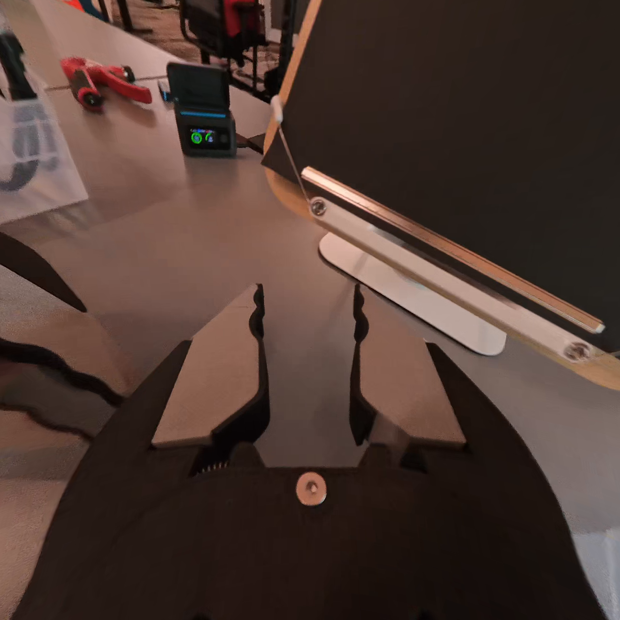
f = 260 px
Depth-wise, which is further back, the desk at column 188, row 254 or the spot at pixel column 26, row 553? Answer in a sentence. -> For the desk at column 188, row 254 versus the spot at pixel column 26, row 553, the deeper object is the desk at column 188, row 254.
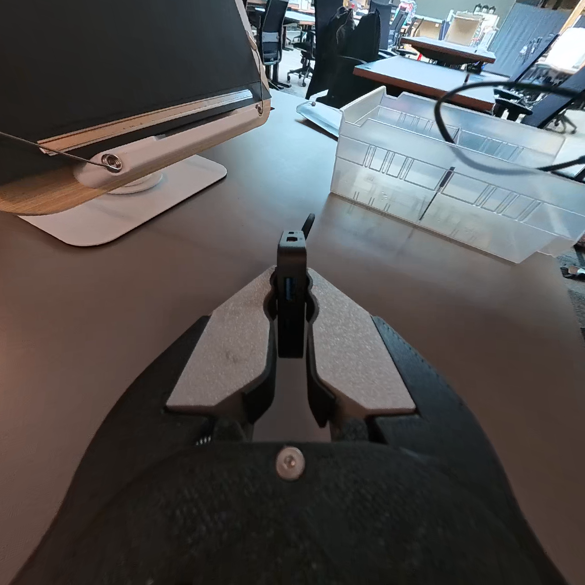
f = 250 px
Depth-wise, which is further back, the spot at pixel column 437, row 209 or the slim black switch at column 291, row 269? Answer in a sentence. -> For the spot at pixel column 437, row 209 versus the slim black switch at column 291, row 269, the deeper object is the spot at pixel column 437, row 209.
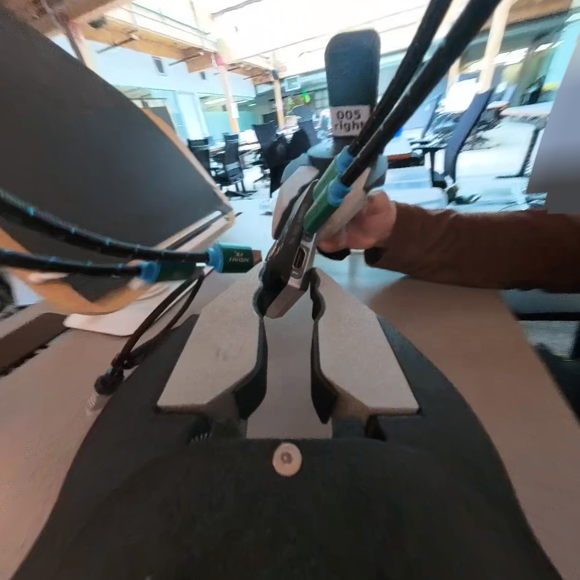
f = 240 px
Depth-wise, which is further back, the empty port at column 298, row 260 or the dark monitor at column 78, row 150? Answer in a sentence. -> For the empty port at column 298, row 260 versus the dark monitor at column 78, row 150, the deeper object is the dark monitor.
